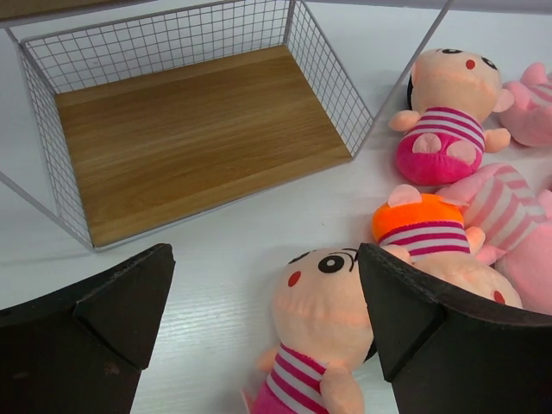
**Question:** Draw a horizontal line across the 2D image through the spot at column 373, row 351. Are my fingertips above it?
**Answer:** Yes.

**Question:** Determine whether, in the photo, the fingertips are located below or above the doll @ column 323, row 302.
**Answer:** Above.

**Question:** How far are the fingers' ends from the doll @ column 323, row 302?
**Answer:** 11.4 cm.

